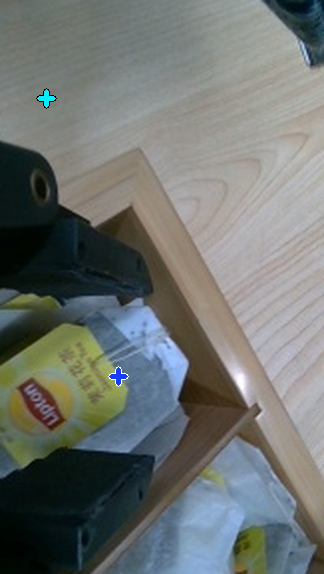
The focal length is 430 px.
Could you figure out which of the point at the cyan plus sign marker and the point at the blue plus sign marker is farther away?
The point at the cyan plus sign marker.
